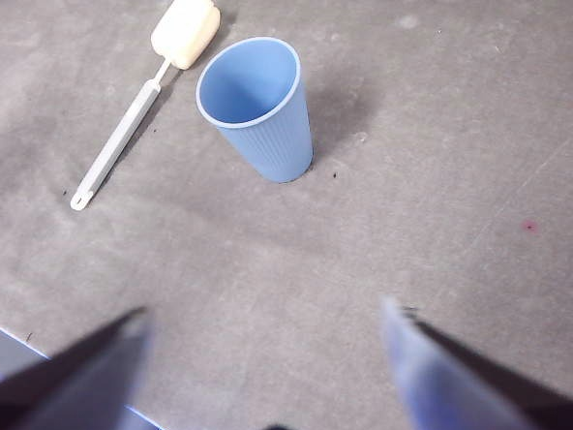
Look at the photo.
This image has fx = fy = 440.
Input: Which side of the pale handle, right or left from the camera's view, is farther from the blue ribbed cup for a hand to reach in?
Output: left
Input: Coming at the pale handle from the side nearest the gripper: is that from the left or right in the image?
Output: right
